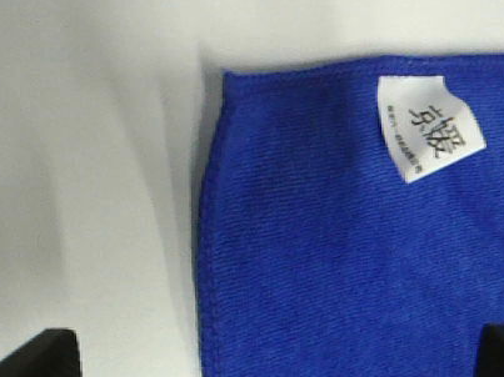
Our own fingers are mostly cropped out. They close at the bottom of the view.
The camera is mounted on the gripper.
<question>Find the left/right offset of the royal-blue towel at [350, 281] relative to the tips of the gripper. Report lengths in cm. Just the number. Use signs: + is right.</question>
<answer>+2.4</answer>
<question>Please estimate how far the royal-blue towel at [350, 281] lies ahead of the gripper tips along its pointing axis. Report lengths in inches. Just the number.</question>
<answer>2.7</answer>
